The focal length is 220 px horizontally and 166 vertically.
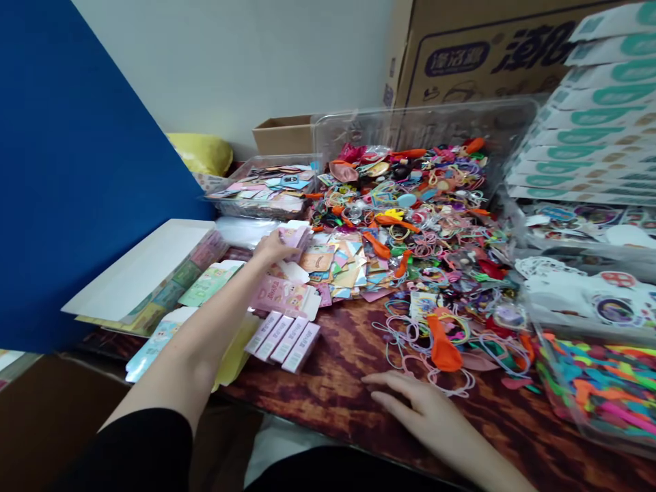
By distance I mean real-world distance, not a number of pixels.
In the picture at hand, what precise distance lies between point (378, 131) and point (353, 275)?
0.561m

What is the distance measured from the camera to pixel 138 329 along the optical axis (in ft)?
1.125

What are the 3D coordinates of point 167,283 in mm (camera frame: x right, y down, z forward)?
(-329, 103, 399)

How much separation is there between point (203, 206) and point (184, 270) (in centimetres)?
31.7

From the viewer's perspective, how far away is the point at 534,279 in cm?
44.4

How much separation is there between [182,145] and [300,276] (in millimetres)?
922

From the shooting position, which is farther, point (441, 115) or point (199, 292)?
point (441, 115)

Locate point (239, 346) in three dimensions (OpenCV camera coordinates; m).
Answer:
(-0.149, 0.224, 0.344)

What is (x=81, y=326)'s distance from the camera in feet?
1.304

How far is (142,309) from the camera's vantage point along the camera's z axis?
0.353m

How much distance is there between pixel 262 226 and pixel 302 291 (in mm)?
353

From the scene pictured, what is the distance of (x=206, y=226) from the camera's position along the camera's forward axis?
502 mm

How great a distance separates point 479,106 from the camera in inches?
20.96

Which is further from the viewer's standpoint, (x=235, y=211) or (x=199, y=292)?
(x=235, y=211)

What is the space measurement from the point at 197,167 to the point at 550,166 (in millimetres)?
1018

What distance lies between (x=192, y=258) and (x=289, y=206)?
12.86 inches

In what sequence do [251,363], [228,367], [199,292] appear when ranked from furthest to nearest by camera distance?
[199,292], [251,363], [228,367]

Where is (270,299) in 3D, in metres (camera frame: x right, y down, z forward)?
(-0.113, 0.139, 0.407)

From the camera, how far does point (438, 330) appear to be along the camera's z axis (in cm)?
39.3

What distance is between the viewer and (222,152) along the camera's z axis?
3.119 ft

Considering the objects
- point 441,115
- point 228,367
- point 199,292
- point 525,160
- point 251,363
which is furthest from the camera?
point 441,115

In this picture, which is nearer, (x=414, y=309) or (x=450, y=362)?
(x=450, y=362)

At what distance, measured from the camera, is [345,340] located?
0.403 m
